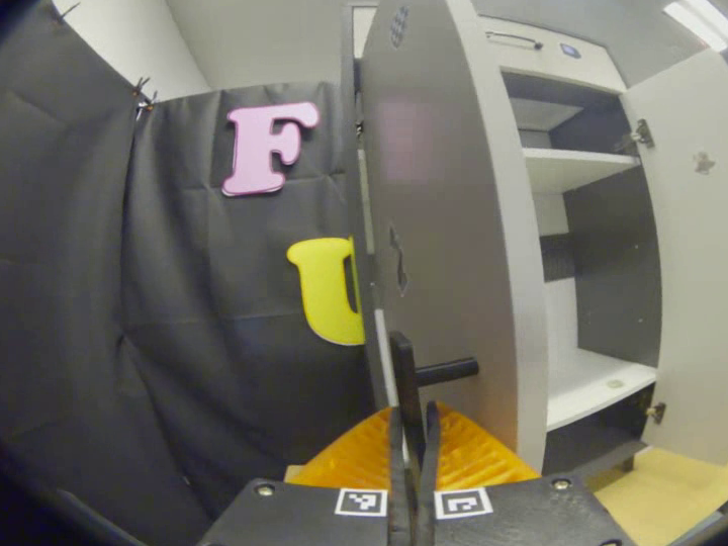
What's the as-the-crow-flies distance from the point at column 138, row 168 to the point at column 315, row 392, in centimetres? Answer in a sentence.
I'd say 85 centimeters.

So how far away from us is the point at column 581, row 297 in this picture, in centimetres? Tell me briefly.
65 centimeters or so.

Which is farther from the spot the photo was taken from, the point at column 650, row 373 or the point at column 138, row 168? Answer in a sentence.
The point at column 138, row 168 is the farther one.

